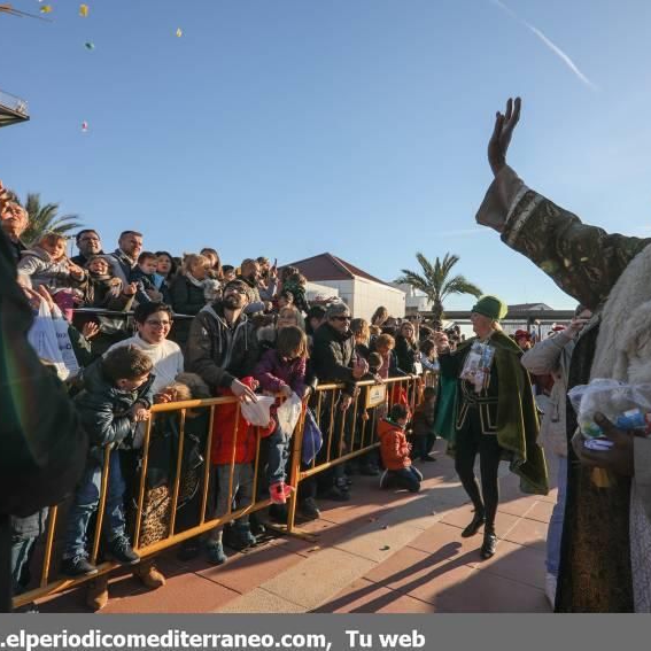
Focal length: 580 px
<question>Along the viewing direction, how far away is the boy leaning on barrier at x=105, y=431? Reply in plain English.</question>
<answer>The image puts the boy leaning on barrier at x=105, y=431 at a depth of 261 centimeters.</answer>
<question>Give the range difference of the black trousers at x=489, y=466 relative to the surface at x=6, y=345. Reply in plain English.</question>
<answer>In this image, the black trousers at x=489, y=466 are behind the surface at x=6, y=345 by roughly 259 centimeters.</answer>
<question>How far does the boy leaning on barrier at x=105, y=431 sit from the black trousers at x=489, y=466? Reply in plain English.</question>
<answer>Straight-line distance, the black trousers at x=489, y=466 to the boy leaning on barrier at x=105, y=431: 225 centimeters.</answer>
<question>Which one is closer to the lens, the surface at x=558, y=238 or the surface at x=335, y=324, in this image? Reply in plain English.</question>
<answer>Of the surface at x=558, y=238 and the surface at x=335, y=324, nearest the camera position is the surface at x=558, y=238.</answer>
